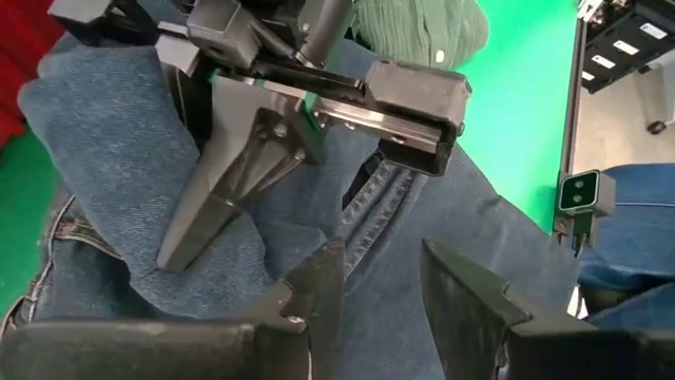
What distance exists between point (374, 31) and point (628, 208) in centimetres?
50.8

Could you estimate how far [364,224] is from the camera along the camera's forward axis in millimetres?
302

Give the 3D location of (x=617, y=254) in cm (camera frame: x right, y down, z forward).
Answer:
(44.1, 9.7, 53.7)

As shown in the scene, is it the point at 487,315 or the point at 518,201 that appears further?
the point at 518,201

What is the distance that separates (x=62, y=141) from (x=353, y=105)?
4.54 inches

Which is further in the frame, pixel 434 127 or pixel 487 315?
pixel 434 127

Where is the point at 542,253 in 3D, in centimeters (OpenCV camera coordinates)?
(20.6, 6.1, 34.5)

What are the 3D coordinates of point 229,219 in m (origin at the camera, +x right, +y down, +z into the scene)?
(-0.052, 0.012, 0.161)

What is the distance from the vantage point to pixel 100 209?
13.7 centimetres

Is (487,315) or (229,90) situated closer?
(487,315)

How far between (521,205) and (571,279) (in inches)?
3.67

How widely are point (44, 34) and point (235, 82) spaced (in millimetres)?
257

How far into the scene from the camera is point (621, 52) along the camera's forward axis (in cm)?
64.4

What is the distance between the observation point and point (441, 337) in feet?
0.280

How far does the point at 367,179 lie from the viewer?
309 millimetres

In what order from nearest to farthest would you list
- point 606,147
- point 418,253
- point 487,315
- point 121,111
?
1. point 487,315
2. point 121,111
3. point 418,253
4. point 606,147

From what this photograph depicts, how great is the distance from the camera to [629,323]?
514 mm

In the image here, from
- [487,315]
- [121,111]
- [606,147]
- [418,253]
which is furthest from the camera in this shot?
[606,147]

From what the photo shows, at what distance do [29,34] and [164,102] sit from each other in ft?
0.751

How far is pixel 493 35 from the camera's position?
0.463 meters

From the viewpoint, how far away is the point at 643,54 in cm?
63.2

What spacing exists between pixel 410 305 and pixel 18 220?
33.0cm

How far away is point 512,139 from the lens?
0.420 m
